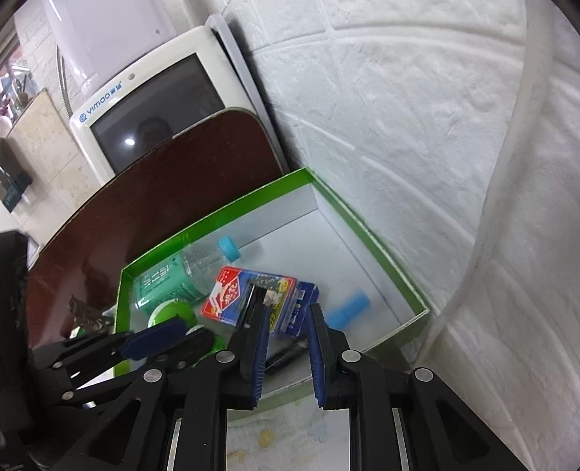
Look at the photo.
Query: Does the spot at pixel <228, 62> appear closer to the camera than the spot at pixel <357, 136> in this picture?
Result: no
Query: Does the spot at pixel <286, 132> appear closer to the camera than the spot at pixel <255, 275> in this picture?
Result: no
Query: Does the spot at pixel <314, 414> appear closer to the camera than the spot at pixel <328, 285> in this picture?
Result: yes
Query: What's the range from the camera to the spot at pixel <248, 199> in millimeters? No need to be exact. Just the number.
Result: 268
Query: If you stretched a string from the spot at pixel <328, 285> straight to the spot at pixel <248, 199>, how long would it be in millimeters? No need to be exact. Just the number.
Result: 129
